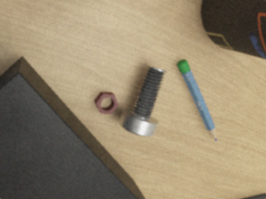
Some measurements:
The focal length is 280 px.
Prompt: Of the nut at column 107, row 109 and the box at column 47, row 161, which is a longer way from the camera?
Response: The nut

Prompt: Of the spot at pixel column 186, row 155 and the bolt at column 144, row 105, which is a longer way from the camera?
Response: The spot at pixel column 186, row 155

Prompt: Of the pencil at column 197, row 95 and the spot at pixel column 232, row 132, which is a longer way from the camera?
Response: The spot at pixel column 232, row 132

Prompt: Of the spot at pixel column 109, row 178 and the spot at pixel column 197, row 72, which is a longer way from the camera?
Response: The spot at pixel column 197, row 72

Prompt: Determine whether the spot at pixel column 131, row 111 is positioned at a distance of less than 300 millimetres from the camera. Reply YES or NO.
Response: YES

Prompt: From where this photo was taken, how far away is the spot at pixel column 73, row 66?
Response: 209 millimetres

